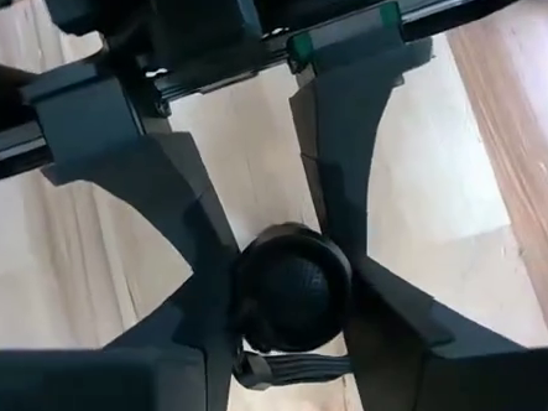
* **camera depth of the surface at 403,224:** 19.1 cm
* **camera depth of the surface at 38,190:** 20.5 cm
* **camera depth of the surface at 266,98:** 20.2 cm
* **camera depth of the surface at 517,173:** 18.9 cm
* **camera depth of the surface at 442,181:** 19.2 cm
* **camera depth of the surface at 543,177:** 18.8 cm
